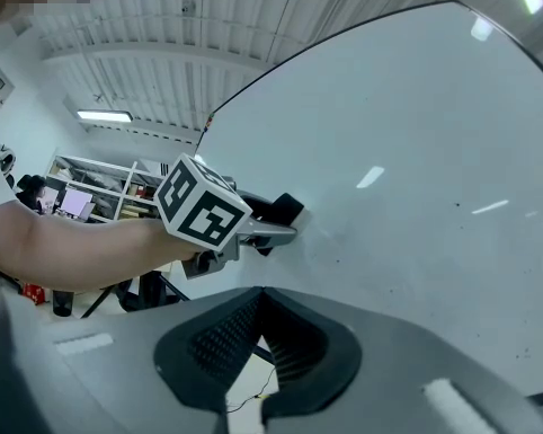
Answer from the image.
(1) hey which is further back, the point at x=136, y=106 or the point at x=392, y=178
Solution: point at x=136, y=106
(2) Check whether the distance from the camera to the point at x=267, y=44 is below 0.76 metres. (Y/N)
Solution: N
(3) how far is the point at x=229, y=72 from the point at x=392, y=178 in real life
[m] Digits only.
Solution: 2.27
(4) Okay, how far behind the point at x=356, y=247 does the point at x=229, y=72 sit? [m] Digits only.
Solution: 1.37
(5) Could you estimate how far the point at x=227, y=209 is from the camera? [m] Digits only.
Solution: 0.17
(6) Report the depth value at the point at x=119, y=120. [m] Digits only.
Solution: 1.73
